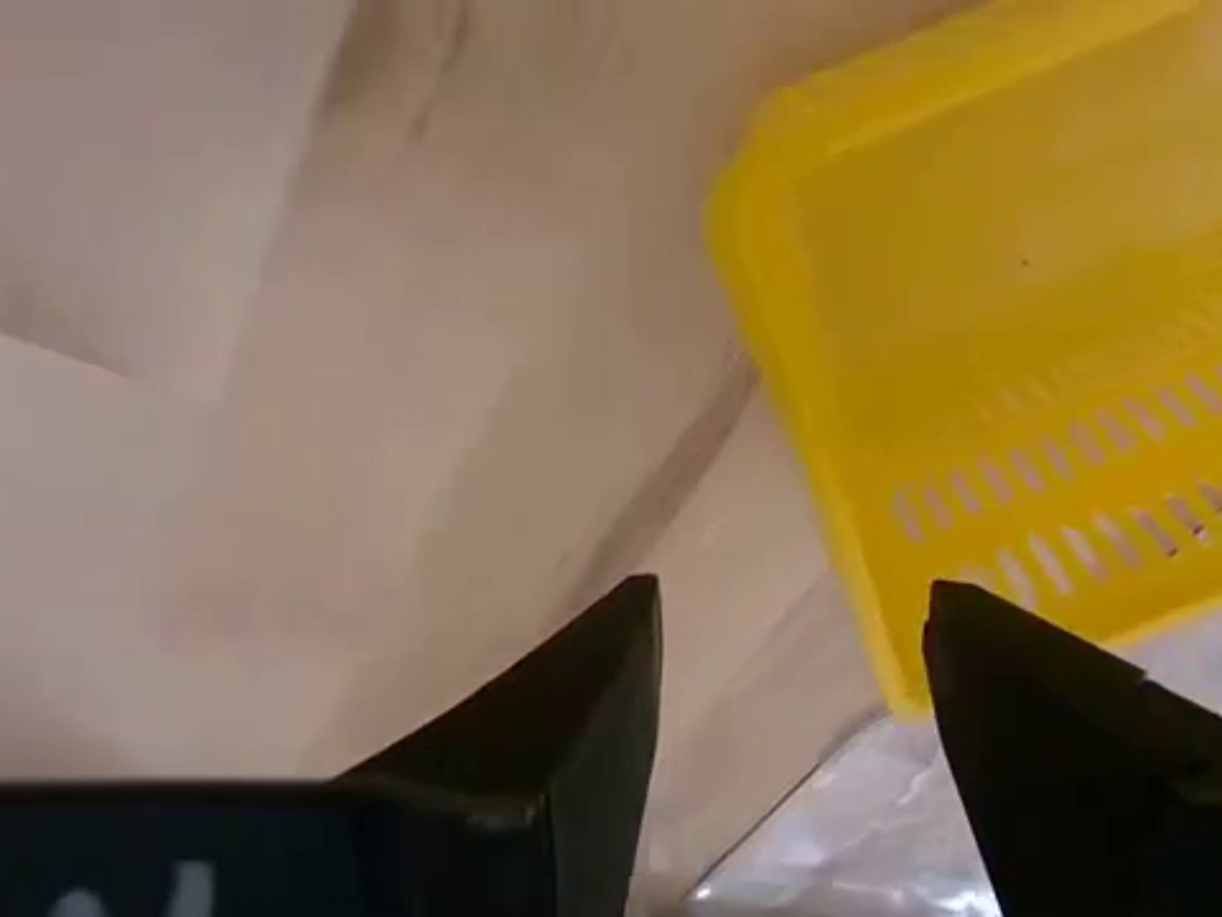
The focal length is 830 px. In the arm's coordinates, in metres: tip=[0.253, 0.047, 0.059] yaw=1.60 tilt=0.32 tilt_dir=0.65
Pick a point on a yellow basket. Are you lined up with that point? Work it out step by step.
Yellow basket: pixel (1129, 233)
Going straight down, the gripper lands at: (710, 351)
Gap right in the picture ≈ 0.086 m
Gap up in the picture ≈ 0.021 m
Picture right, in the arm's axes = (cos(yaw), sin(yaw)) = (cos(1.60), sin(1.60)) = (-0.029, 1.000)
Picture up, in the arm's axes = (-sin(yaw), cos(yaw)) = (-1.000, -0.029)
Move = gap right × picture right + gap up × picture up = 0.086 × (-0.029, 1.000) + 0.021 × (-1.000, -0.029) = (-0.023, 0.085) m
Goal = tip + move = (0.253, 0.047) + (-0.023, 0.085) = (0.230, 0.132) m
Length of the move = √((-0.023)² + 0.085²) = 0.088 m
Lined up (within 0.02 m)? 0.088 ≥ 0.02, so no
